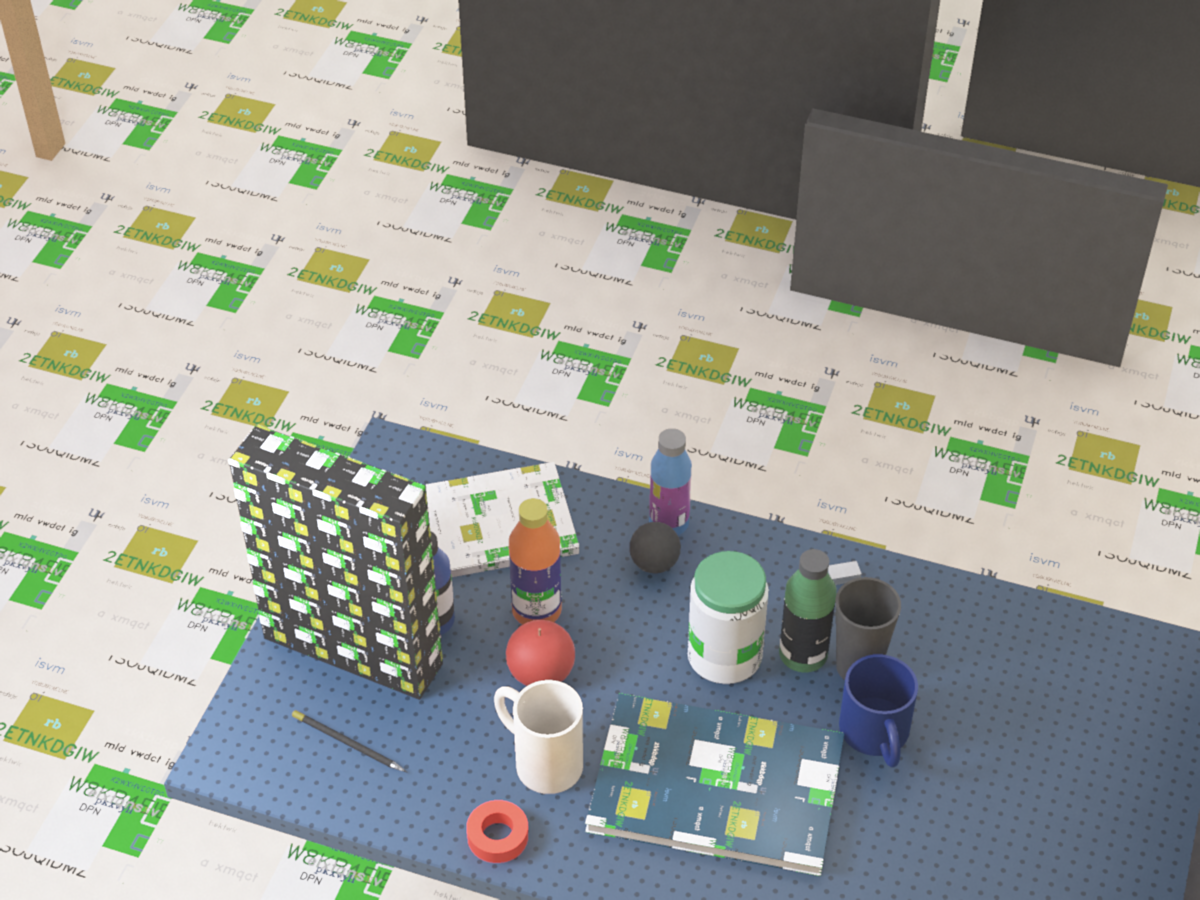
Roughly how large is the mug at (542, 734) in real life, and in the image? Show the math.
Actual size: about 11.5 cm
Edge pixels: (535, 683), (552, 793)
Size in the image = sqrt((552 - 535)^2 + (793 - 683)^2) = 111 px
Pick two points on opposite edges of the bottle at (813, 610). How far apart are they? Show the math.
Actual size: about 5.2 cm
Edge pixels: (783, 607), (833, 613)
Size in the image = sqrt((833 - 783)^2 + (613 - 607)^2) = 50 px
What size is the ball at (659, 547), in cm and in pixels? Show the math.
Actual size: about 5.6 cm
Edge pixels: (629, 547), (680, 547)
Size in the image = 680 - 629 = 51 px
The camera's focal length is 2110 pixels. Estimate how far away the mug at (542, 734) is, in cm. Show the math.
Distance from the camera = focal length * actual size / size in the image = 2110 * 11.5 / 111 = 218.6 cm
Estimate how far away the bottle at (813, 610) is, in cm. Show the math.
Distance from the camera = focal length * actual size / size in the image = 2110 * 5.2 / 50 = 219.4 cm
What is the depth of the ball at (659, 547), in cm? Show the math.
Distance from the camera = focal length * actual size / size in the image = 2110 * 5.6 / 51 = 231.7 cm
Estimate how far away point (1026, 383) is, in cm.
341.3
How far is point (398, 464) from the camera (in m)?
2.44
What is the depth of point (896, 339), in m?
3.48
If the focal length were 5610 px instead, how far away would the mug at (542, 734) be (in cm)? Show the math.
Distance from the camera = focal length * actual size / size in the image = 5610 * 11.5 / 111 = 581.2 cm
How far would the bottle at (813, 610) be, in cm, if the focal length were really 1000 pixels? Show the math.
Distance from the camera = focal length * actual size / size in the image = 1000 * 5.2 / 50 = 104.0 cm
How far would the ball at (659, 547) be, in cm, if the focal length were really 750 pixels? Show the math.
Distance from the camera = focal length * actual size / size in the image = 750 * 5.6 / 51 = 82.4 cm
